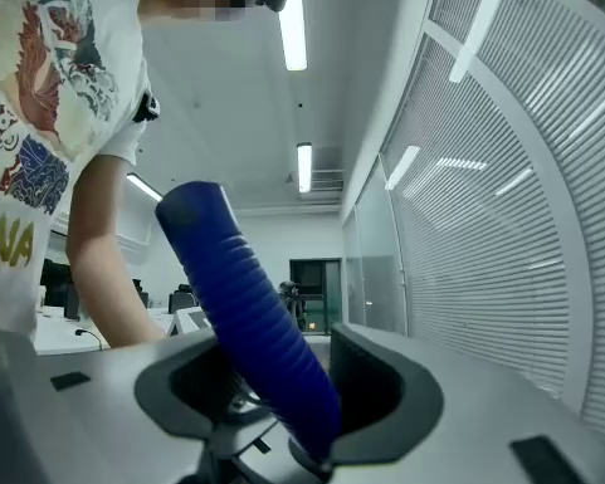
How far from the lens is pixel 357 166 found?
9.025ft

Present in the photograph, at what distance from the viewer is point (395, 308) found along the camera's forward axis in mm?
1586

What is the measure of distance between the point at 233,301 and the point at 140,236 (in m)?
5.688

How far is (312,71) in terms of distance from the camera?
6.343ft

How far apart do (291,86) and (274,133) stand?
888 mm

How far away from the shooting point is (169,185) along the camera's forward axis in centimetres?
375.6

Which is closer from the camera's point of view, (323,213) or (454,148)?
(454,148)

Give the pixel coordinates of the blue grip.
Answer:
[255,326]

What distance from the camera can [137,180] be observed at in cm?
264.7

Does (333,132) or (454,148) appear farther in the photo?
(333,132)

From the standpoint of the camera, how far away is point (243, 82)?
1983mm

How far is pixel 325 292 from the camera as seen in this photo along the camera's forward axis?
4.258m

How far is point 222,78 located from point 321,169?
8.133ft

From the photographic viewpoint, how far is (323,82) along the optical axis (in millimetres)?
2100

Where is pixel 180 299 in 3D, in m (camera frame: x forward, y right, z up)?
(2.056, -1.506, -0.745)

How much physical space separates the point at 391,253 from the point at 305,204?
119.85 inches

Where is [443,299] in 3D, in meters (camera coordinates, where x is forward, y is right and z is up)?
(0.955, 0.813, -0.339)
